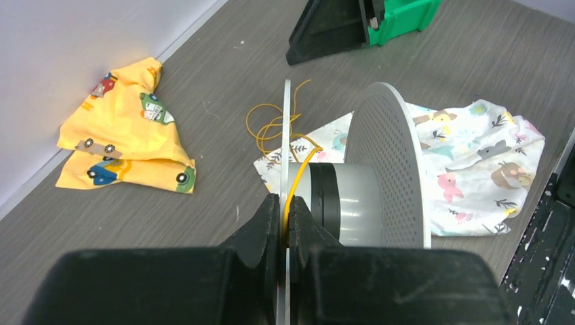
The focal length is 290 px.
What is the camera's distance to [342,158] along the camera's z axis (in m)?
0.497

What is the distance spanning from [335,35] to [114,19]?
443 millimetres

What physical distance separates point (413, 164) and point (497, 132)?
0.417 meters

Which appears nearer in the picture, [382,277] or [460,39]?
[382,277]

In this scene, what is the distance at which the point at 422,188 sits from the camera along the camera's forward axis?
0.454 ft

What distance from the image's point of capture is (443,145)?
0.477 m

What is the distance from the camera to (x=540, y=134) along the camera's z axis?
0.471m

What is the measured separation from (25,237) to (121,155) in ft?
0.665

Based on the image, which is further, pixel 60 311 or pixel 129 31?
pixel 129 31

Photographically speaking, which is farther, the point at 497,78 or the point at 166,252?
the point at 497,78

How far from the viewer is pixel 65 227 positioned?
0.486 m

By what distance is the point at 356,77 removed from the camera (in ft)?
1.826

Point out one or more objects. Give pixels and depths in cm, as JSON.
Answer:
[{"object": "spool", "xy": [390, 168], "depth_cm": 17.3}]

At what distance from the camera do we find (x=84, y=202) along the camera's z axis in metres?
0.500

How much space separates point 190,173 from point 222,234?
0.116 meters

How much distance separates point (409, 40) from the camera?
0.581m

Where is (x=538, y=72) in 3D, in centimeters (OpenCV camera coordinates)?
(46.4, -17.1, 53.5)

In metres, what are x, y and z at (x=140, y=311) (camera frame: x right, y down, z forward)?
(-0.015, 0.015, 0.029)
